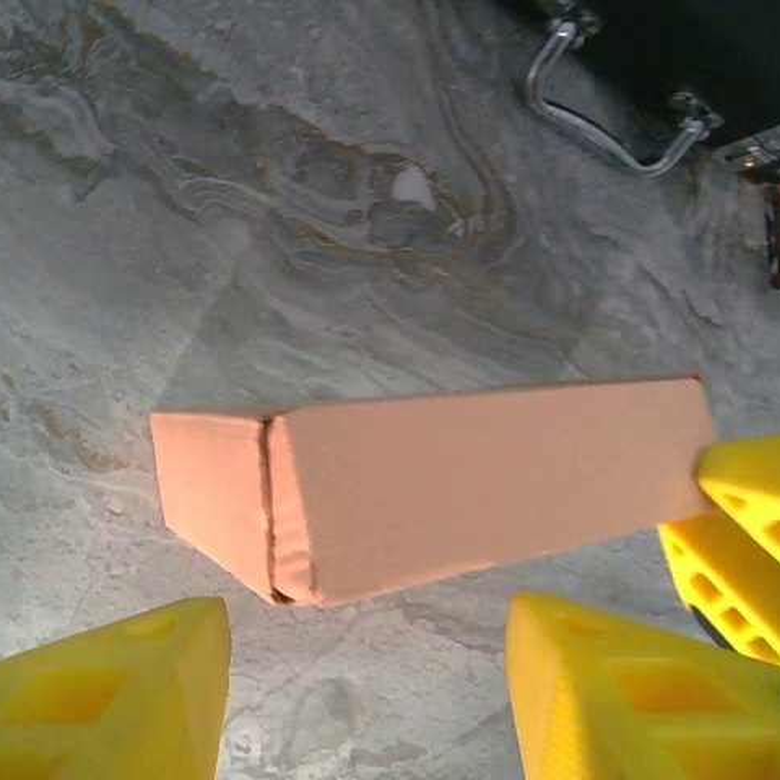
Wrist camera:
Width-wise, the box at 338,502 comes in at 4.2 centimetres.
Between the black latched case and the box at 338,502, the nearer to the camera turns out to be the box.
